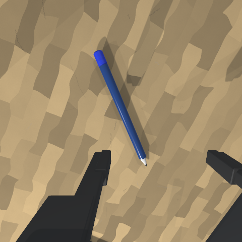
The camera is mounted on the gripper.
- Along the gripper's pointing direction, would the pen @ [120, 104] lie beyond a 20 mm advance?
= Yes.
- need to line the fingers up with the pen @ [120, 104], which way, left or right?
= left
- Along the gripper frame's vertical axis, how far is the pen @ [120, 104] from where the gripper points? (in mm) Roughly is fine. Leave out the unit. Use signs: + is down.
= -42
